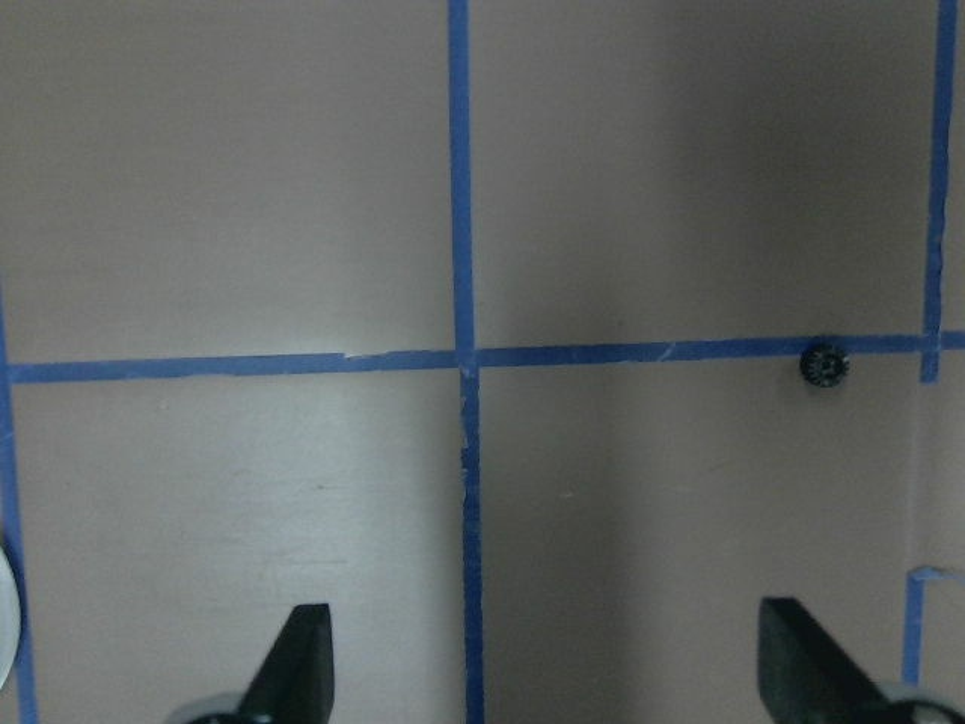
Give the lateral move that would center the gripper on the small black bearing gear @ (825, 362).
16.0 cm right.
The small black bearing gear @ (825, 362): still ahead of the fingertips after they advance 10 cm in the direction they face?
Yes.
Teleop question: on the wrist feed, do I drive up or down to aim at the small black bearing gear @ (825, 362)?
Up.
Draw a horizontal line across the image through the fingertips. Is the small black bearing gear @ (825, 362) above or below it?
Above.
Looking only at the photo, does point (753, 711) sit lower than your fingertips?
Yes.
